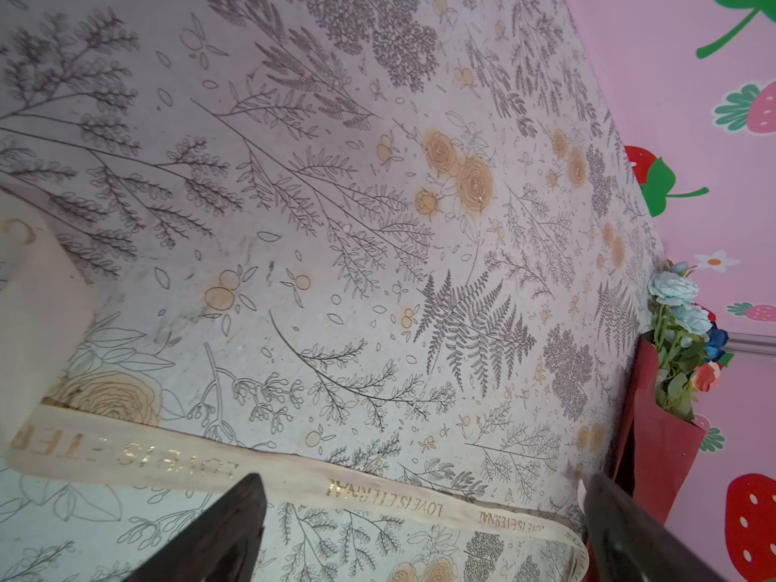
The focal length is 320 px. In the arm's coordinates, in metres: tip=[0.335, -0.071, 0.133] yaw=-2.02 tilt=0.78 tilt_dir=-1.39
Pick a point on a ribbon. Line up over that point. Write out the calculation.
Ribbon: at (388, 494)
Where the gripper would land: (291, 391)
Error right in the image ≈ 0.065 m
Error up in the image ≈ -0.081 m
Image right, in the arm's axes = (cos(yaw), sin(yaw)) = (cos(-2.02), sin(-2.02)) = (-0.434, -0.901)
Image up, in the arm's axes = (-sin(yaw), cos(yaw)) = (0.901, -0.434)
Move = error right * image right + error up * image up = 0.065 * (-0.434, -0.901) + (-0.081) * (0.901, -0.434) = (-0.101, -0.023) m
New position = tip + move = (0.335, -0.071) + (-0.101, -0.023) = (0.234, -0.094) m
Length of the move = sqrt((-0.101)^2 + (-0.023)^2) = 0.104 m
Lined up before the move (within 0.02 m)? 0.104 >= 0.02, so no
